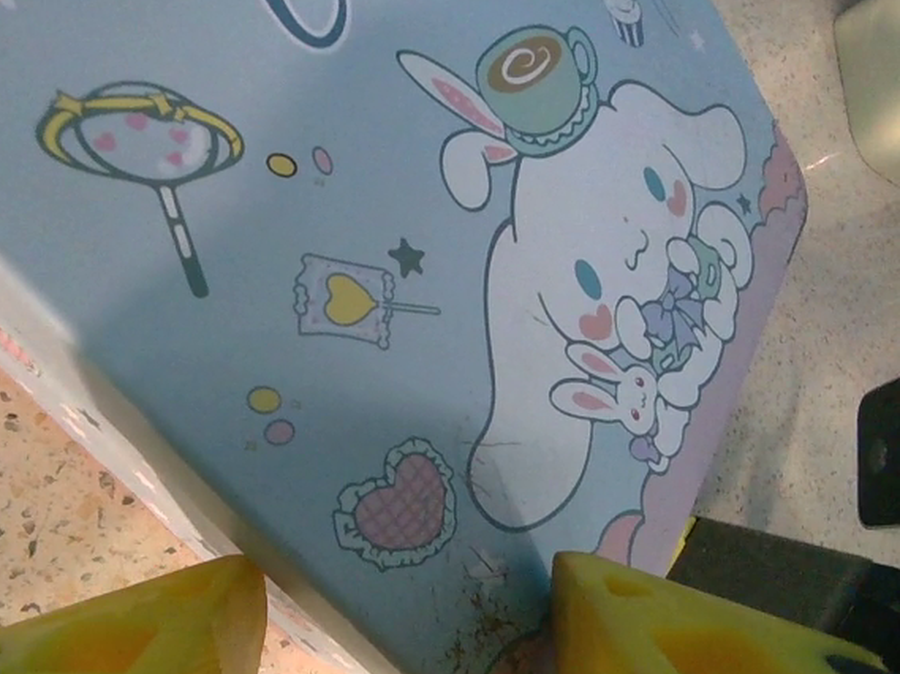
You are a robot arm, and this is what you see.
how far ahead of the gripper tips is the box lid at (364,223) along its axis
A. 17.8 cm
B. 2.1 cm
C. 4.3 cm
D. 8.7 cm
B
